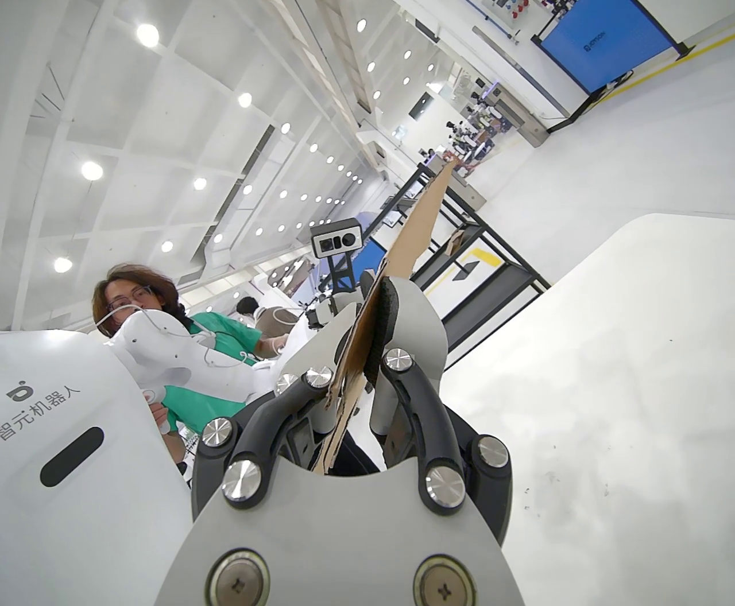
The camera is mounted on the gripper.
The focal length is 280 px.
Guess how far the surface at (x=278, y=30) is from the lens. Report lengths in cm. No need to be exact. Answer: about 357 cm
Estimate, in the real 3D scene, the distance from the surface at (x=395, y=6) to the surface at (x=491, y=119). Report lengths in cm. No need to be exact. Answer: about 231 cm
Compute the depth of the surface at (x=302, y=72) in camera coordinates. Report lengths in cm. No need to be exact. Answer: about 431 cm
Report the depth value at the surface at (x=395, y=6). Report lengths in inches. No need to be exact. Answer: about 154 in
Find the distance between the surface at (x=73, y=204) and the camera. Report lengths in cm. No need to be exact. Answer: about 296 cm
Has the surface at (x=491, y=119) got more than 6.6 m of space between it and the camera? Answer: no
